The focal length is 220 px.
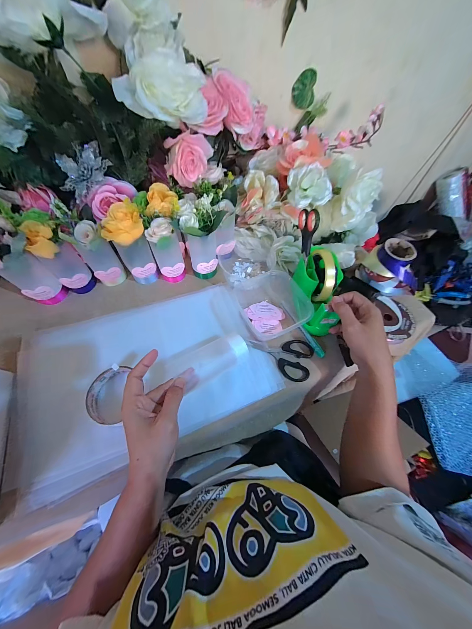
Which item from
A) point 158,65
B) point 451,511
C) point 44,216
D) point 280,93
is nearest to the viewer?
point 158,65

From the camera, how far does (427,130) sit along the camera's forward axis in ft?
2.472

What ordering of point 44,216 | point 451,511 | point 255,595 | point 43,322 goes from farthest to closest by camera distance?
point 451,511
point 43,322
point 44,216
point 255,595

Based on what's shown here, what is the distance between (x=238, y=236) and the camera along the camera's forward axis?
490 mm

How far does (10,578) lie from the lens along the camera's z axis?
521 mm

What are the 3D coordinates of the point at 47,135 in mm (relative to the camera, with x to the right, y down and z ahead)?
(-266, -254, 313)

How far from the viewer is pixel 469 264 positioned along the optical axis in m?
0.767

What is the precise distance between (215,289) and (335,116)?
544 mm

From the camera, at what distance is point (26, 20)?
226 millimetres

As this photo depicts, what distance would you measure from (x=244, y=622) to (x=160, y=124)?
0.551 meters

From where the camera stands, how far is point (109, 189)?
36.9 centimetres

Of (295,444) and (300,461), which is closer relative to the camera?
(300,461)

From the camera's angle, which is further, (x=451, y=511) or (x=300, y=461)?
(x=451, y=511)

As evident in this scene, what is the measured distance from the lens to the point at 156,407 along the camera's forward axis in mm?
279

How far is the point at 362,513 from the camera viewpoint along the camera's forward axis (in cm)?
27.4

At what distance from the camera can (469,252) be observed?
2.678 ft

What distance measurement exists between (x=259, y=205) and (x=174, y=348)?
1.103ft

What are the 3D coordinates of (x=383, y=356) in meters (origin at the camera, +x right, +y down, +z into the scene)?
(0.207, 0.059, 0.310)

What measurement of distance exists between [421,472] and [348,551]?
0.768m

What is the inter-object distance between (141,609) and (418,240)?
985 mm

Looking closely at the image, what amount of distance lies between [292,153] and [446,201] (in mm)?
1061

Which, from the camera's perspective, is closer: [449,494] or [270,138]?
[270,138]

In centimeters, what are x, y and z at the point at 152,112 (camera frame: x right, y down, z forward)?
(-10.4, -25.1, 27.5)
